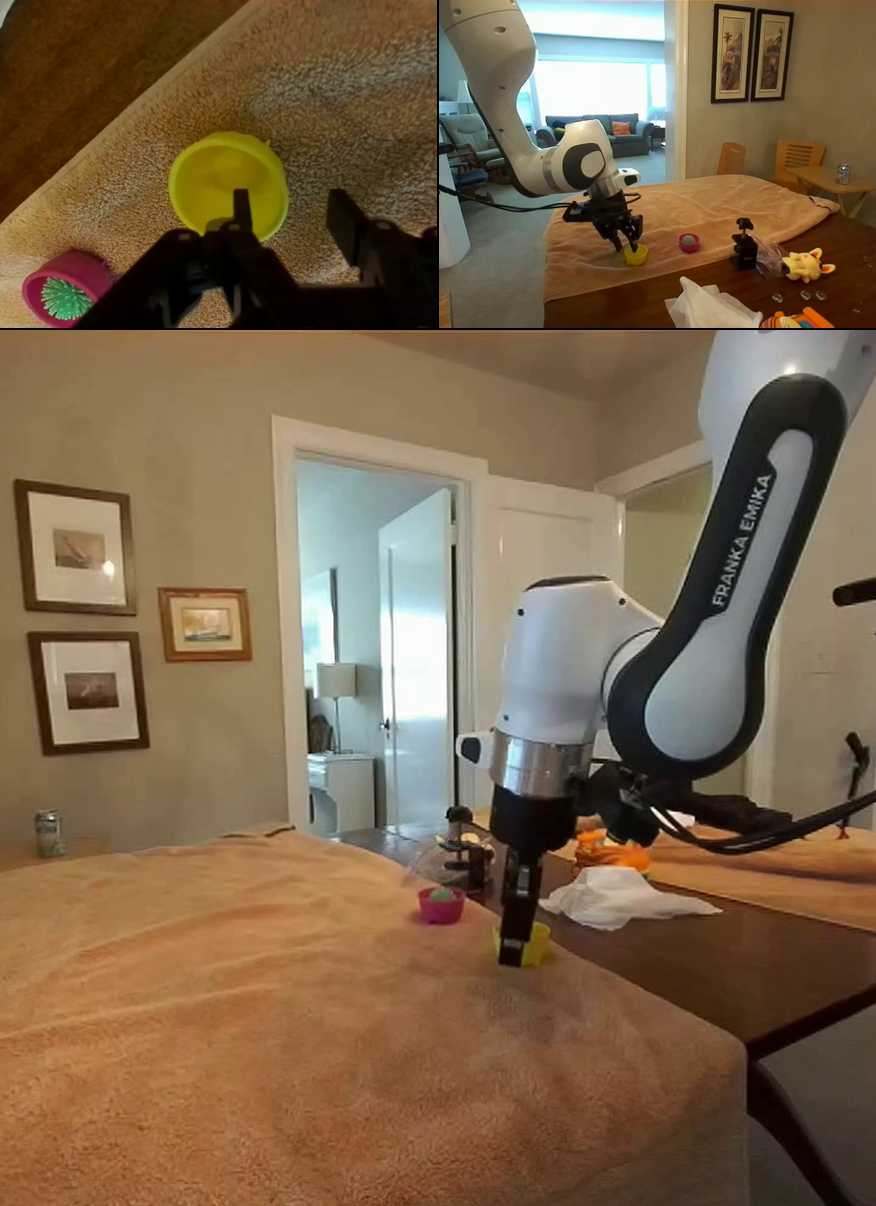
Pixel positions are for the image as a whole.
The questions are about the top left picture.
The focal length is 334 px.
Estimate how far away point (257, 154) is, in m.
0.158
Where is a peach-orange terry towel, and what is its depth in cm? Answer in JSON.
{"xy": [391, 114], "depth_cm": 16.4}
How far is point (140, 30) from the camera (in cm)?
17.4
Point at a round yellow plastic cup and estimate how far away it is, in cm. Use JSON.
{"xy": [218, 178], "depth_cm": 18.8}
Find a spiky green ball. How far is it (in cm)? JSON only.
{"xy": [66, 299], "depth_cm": 23.1}
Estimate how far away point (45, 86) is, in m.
0.201
